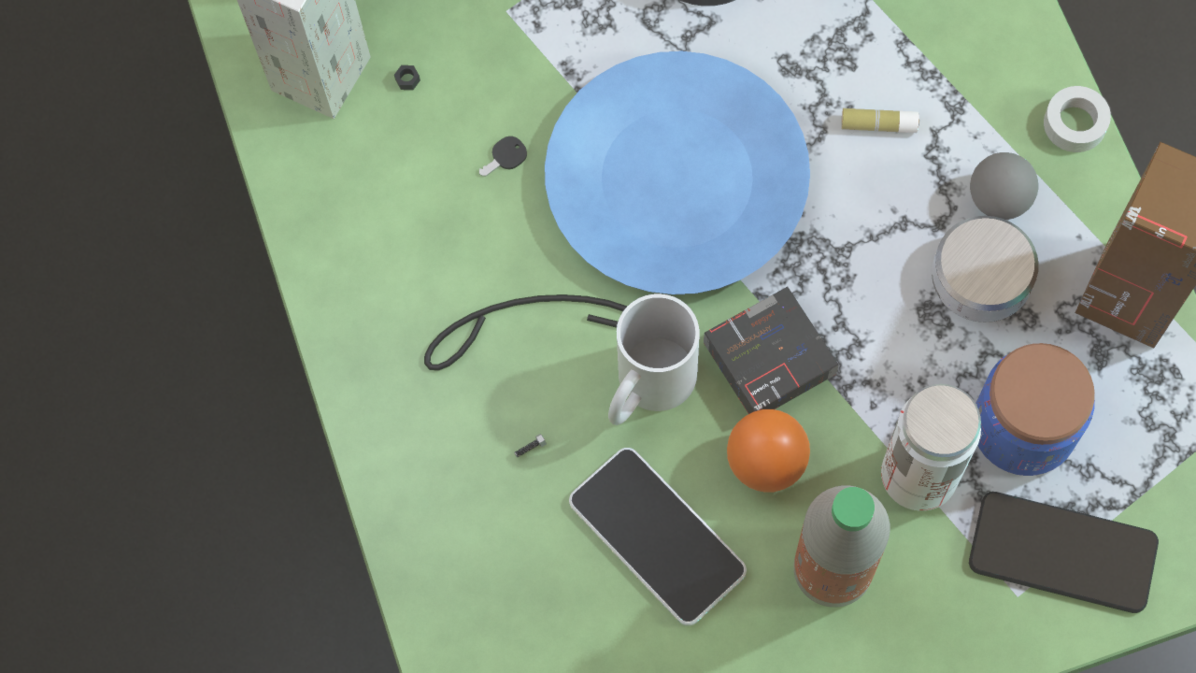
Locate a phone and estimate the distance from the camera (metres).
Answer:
(1063, 551), 1.718 metres

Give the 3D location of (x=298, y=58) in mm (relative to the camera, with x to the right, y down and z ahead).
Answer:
(-248, -230, 1779)

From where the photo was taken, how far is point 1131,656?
2.362 metres

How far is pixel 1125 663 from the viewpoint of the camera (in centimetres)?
236.0

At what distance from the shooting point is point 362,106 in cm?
187.6

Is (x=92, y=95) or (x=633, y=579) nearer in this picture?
(x=633, y=579)

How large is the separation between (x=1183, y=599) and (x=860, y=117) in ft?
1.584

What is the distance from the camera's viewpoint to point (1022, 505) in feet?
5.683

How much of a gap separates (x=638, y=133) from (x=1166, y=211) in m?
0.471

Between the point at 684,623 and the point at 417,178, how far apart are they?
45.2 centimetres

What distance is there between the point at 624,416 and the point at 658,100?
298 millimetres

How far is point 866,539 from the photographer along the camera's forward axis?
1575 mm

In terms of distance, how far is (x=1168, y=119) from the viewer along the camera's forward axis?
257.8 centimetres

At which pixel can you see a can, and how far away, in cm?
(985, 268), 177.3 cm

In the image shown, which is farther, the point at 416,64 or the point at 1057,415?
the point at 416,64

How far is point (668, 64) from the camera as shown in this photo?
6.113 feet

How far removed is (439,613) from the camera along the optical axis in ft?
5.652

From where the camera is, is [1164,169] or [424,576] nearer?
[1164,169]

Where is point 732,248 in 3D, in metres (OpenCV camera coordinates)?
(0.113, -0.075, 1.811)
